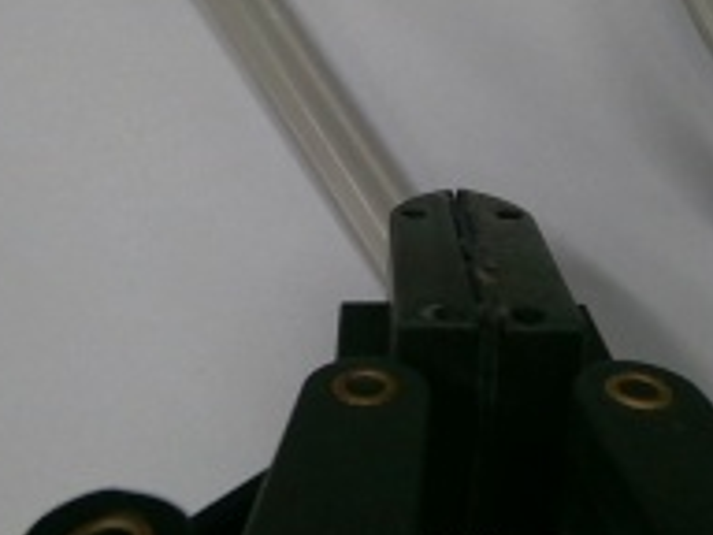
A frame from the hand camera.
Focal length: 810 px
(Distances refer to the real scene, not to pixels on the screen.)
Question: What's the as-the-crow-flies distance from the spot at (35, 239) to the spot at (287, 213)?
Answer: I'd say 0.041 meters.

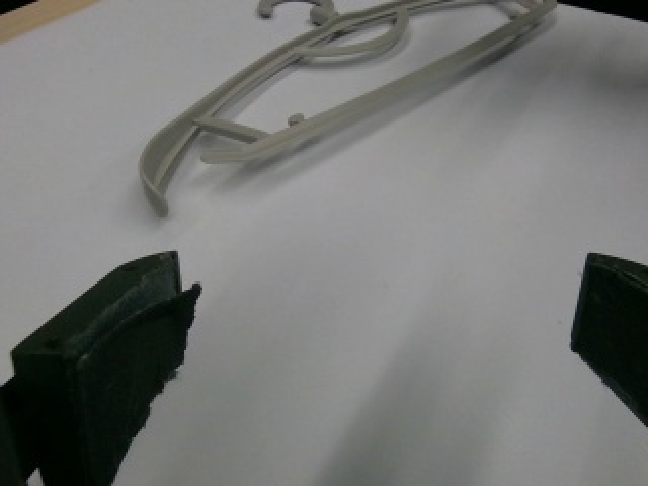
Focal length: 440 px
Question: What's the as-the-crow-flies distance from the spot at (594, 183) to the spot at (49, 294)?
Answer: I'd say 0.291 meters.

